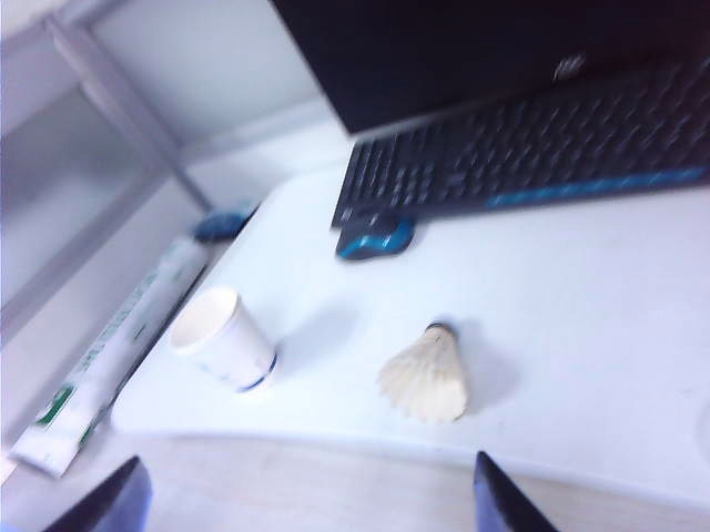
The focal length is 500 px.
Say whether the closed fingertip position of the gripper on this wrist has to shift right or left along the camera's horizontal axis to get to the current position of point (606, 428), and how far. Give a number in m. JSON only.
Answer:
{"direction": "right", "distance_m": 0.157}

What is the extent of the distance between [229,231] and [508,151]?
1.806 ft

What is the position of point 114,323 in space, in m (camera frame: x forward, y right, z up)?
(0.732, -0.356, -0.085)

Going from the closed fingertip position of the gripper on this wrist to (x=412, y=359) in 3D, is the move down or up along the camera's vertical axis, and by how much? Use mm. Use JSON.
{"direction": "down", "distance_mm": 34}

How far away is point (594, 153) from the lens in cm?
45.9

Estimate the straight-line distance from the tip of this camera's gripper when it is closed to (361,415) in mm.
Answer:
324

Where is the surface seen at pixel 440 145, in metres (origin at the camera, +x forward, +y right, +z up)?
(0.581, 0.092, 0.137)

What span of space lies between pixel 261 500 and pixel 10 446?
1.514 ft

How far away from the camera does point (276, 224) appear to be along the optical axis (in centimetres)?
74.6

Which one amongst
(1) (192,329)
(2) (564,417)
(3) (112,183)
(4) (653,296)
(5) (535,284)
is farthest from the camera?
(3) (112,183)

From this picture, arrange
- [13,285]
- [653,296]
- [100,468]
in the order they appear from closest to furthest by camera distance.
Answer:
[653,296]
[100,468]
[13,285]

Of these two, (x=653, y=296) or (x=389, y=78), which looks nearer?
(x=653, y=296)

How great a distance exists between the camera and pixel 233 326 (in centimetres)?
43.8

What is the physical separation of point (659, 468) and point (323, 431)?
24.0cm

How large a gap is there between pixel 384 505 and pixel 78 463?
44.9cm

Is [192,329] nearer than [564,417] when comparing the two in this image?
No

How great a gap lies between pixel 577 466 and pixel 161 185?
33.13 inches

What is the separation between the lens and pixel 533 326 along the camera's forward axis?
1.273ft

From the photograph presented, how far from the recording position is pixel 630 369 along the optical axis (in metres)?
0.33

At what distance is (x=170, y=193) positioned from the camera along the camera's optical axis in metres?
0.94

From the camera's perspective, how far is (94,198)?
851 millimetres

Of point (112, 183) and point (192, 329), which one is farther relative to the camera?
point (112, 183)

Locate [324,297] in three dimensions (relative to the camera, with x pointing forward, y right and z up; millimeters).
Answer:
(552, -40, -36)

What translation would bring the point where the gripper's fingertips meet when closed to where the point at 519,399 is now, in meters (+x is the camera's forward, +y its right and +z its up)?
(0.254, 0.118, -0.056)

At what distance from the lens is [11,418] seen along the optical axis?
70.2 centimetres

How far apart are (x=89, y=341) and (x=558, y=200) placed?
71.8 centimetres

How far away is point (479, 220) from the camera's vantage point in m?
0.52
